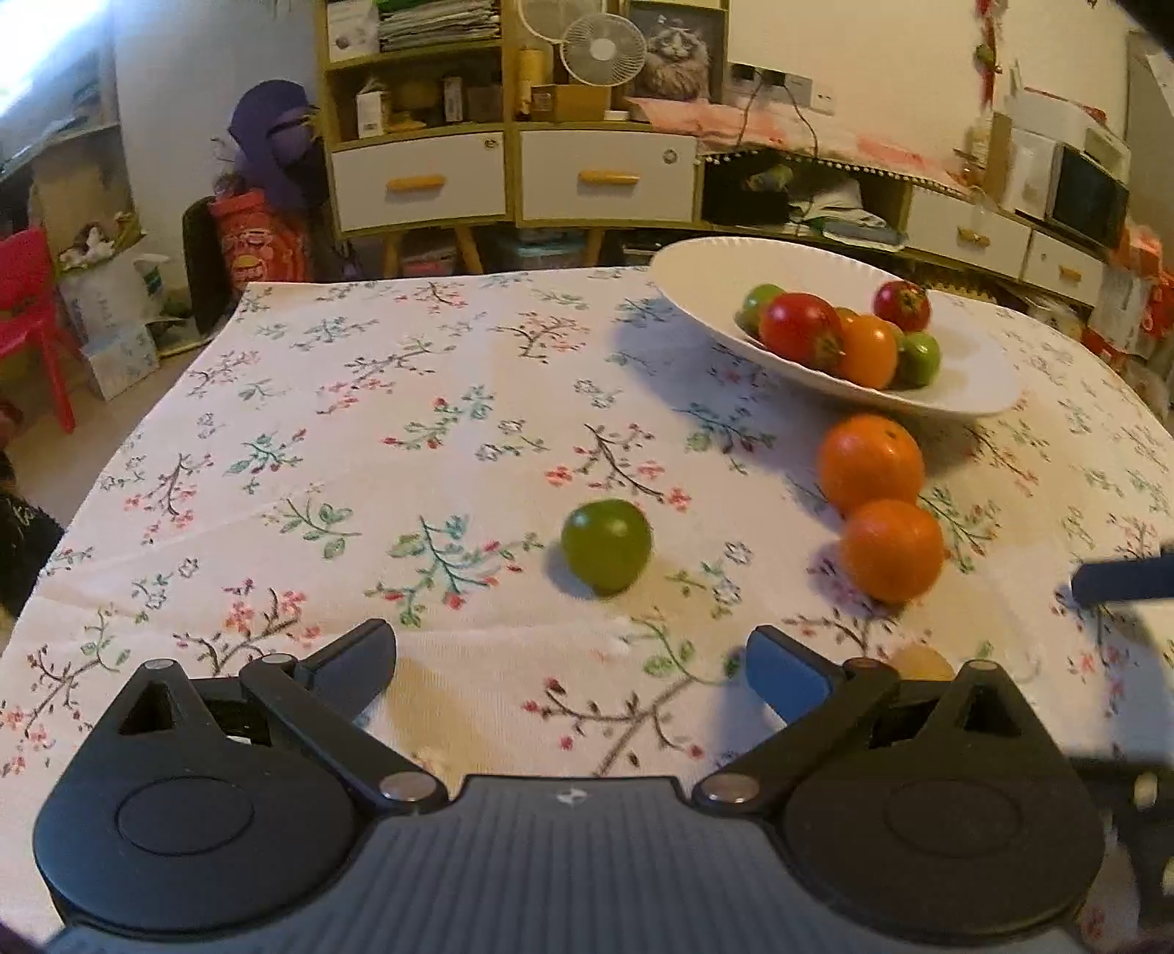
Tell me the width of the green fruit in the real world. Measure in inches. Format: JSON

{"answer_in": 1.1}

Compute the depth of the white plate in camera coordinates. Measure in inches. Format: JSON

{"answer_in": 9.3}

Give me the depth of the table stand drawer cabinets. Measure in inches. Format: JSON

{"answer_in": 37.3}

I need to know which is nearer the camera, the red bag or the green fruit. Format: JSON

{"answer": "green fruit"}

